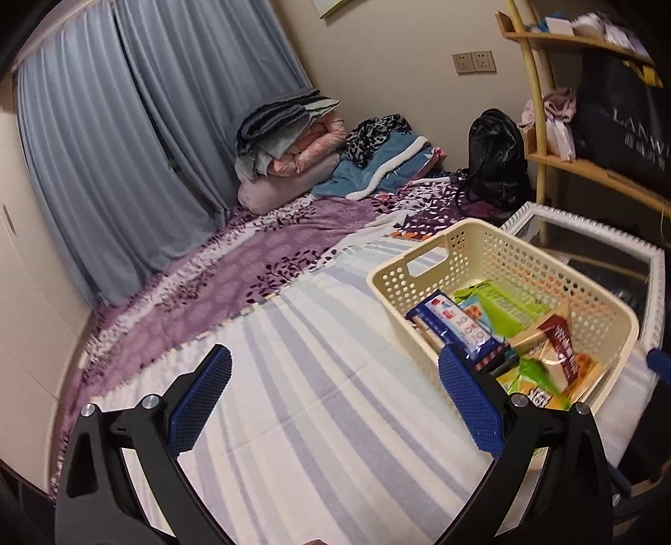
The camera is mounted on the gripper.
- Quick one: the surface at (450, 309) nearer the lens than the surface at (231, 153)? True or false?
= True
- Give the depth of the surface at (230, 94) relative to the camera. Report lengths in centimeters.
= 121.9
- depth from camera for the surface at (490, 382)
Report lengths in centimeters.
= 7.6
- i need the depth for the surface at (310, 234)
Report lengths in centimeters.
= 93.8
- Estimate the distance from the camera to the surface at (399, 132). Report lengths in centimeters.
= 105.6
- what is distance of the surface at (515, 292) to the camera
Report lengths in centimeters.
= 26.9
